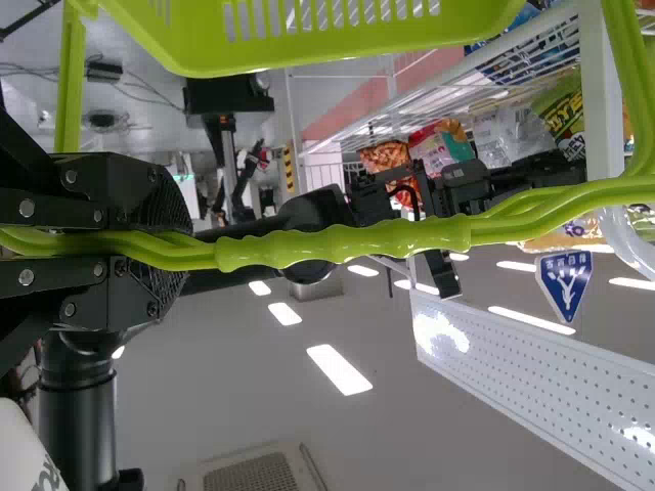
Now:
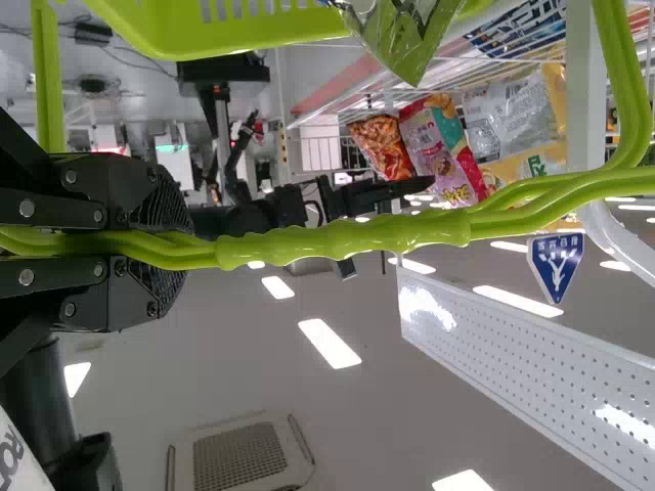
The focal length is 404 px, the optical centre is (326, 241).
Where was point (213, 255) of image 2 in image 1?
moved
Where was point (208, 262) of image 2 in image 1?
moved
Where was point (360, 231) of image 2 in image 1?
moved
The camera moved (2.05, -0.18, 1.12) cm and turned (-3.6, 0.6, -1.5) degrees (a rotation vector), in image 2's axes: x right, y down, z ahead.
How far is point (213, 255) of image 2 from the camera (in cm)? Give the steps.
In image 1: it moved, so can't triangulate
Estimated depth ~ 14.9 cm
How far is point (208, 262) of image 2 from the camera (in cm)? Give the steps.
In image 1: it moved, so can't triangulate
Estimated depth ~ 15.0 cm
